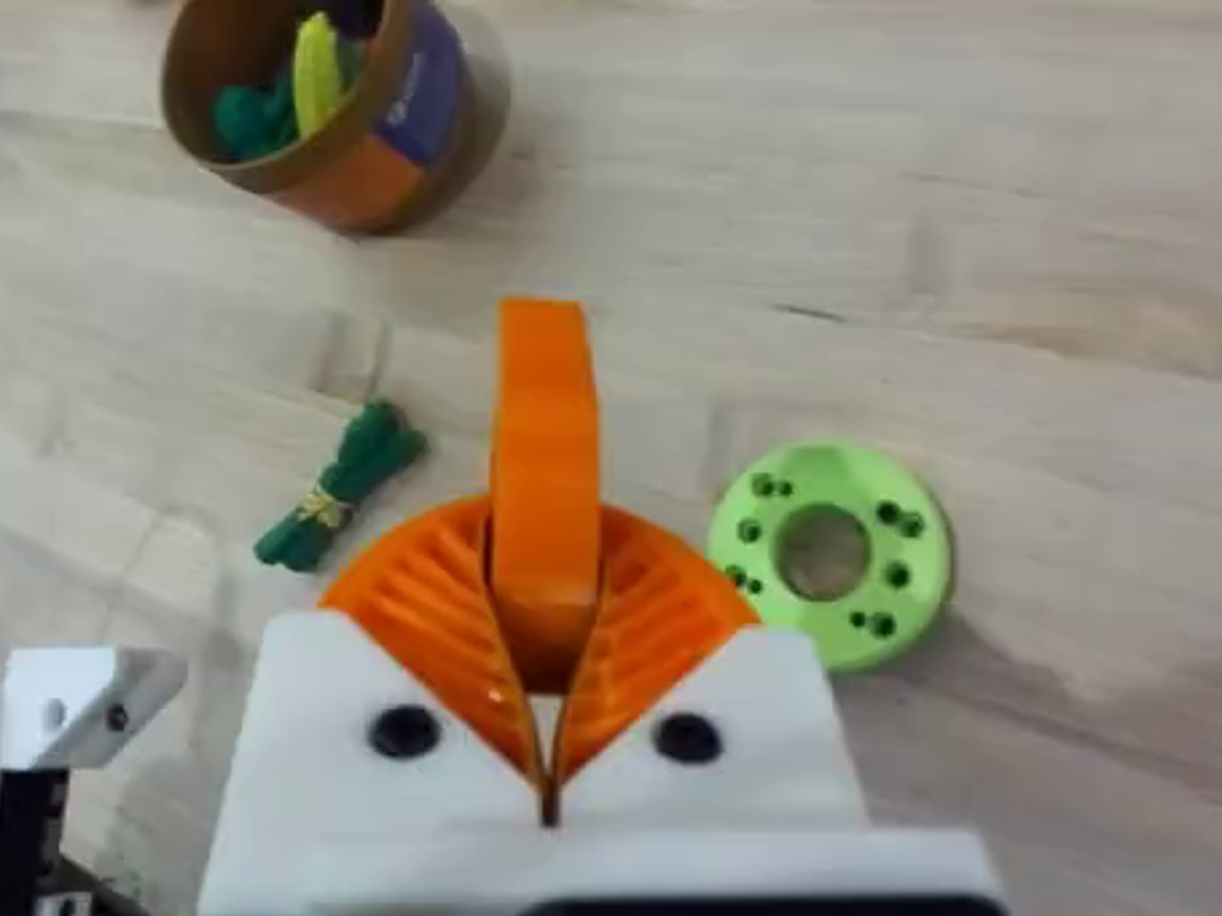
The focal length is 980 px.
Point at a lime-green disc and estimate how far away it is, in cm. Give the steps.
Pixel: (866, 627)
Edges: (739, 478), (934, 616)
Size in the image = sqrt((934 - 739)**2 + (616 - 478)**2) = 239 px
Actual size ~ 8.8 cm
Depth = focal length * actual size / size in the image = 980 * 8.8 / 239 = 36.1 cm
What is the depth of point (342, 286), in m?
0.540
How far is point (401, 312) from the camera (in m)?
0.517
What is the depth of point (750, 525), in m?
0.396
